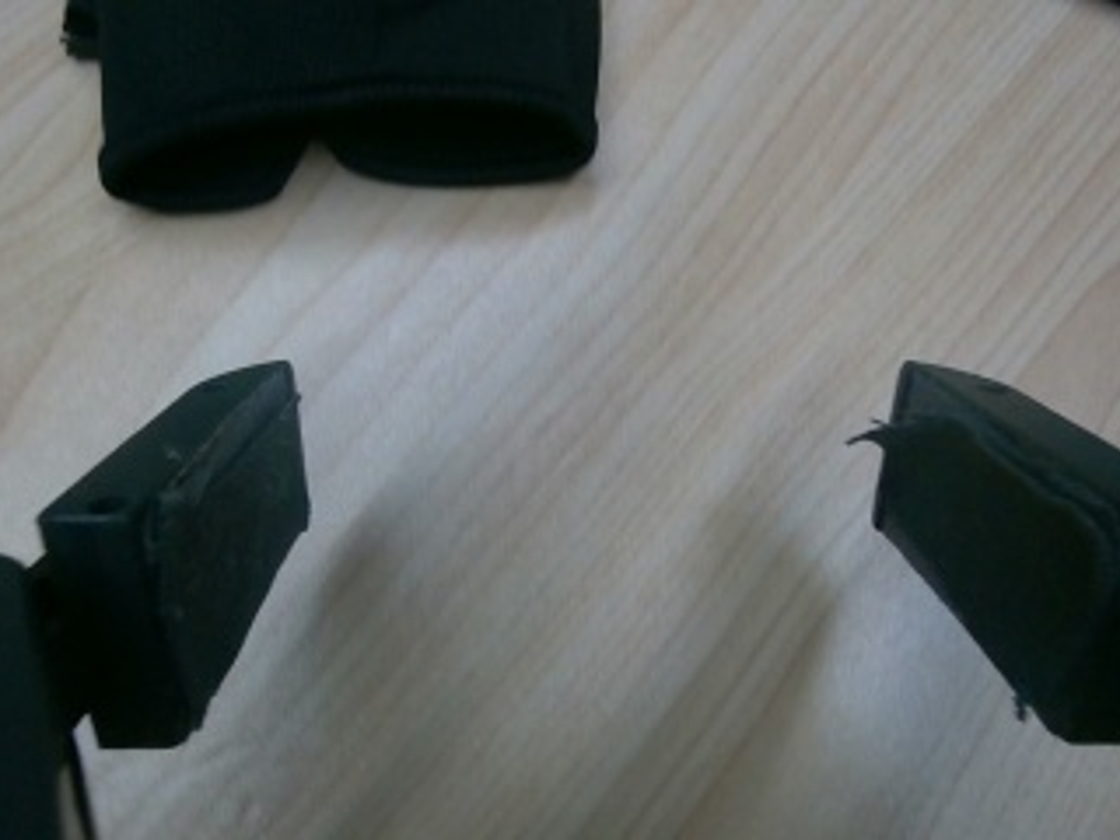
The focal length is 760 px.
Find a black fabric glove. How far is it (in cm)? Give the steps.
Pixel: (442, 89)
Opposite edges: (103, 105), (593, 105)
Apparent span = 593 - 103 = 490 px
True span ~ 8.1 cm
Distance from the camera = focal length * true span / apparent span = 760 * 8.1 / 490 = 12.6 cm
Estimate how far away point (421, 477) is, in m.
0.115
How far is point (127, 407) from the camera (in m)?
0.118
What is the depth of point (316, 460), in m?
0.116
